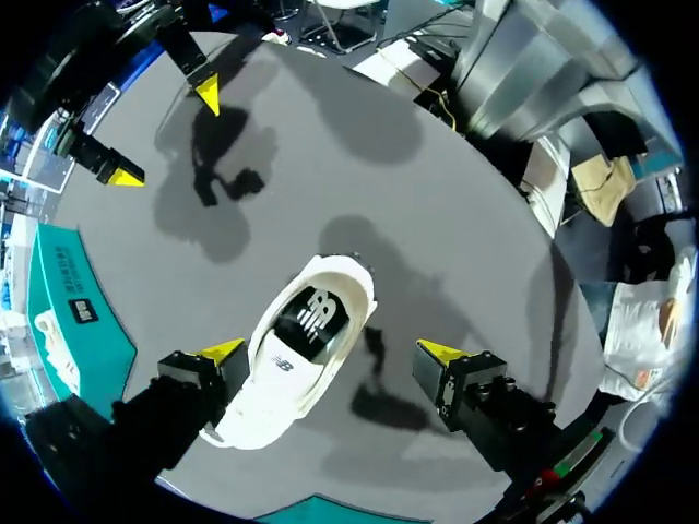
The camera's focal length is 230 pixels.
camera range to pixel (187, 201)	27.4 cm
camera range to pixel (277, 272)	27.1 cm
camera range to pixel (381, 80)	51.7 cm
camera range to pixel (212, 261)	27.0 cm
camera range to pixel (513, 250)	27.8 cm
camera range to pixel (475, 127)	48.8 cm
